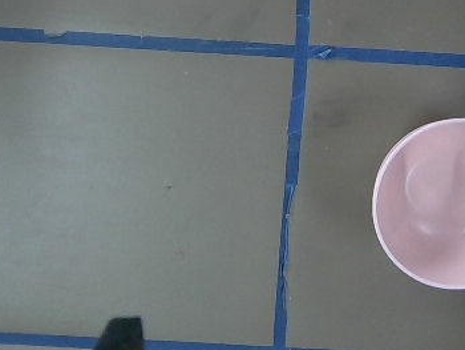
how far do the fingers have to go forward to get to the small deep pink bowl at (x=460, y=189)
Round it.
31 cm.

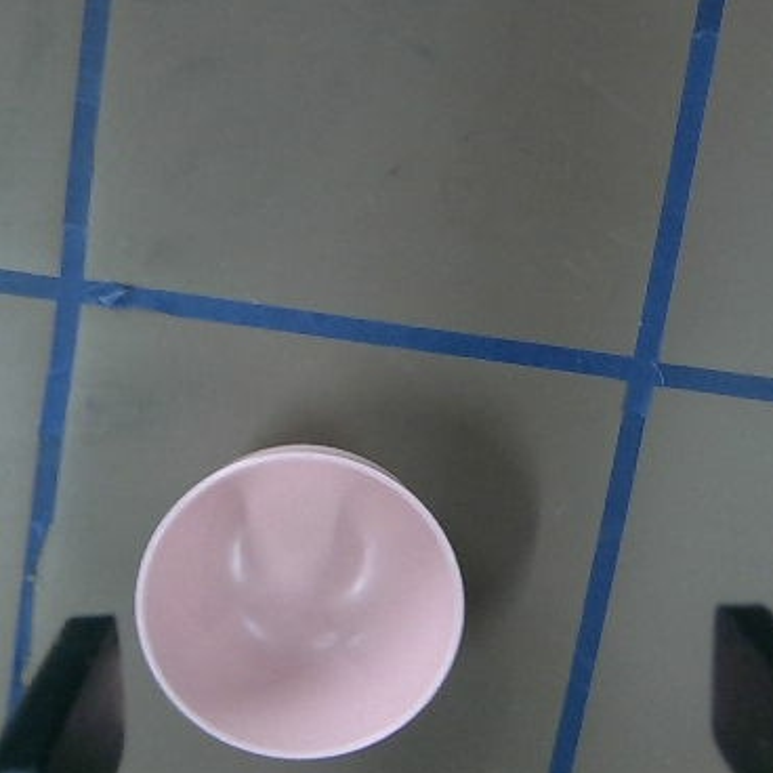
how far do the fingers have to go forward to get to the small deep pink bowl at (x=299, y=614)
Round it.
24 cm.

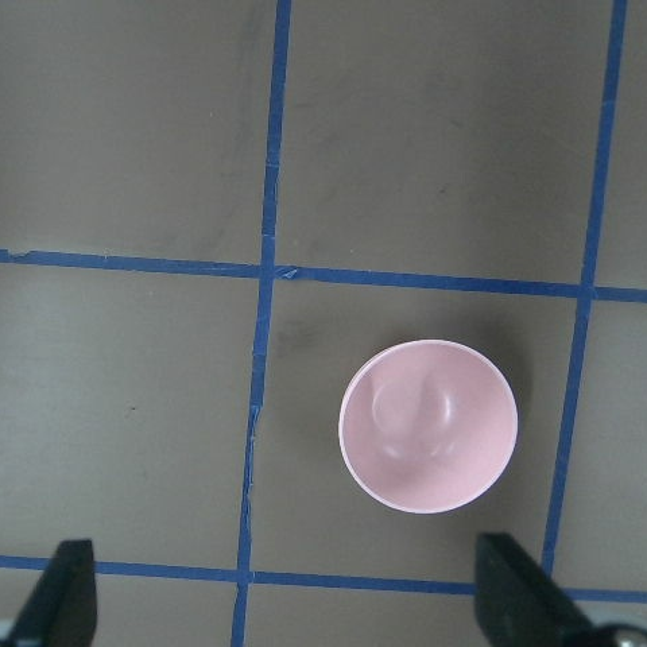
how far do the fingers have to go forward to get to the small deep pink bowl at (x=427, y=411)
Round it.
31 cm.

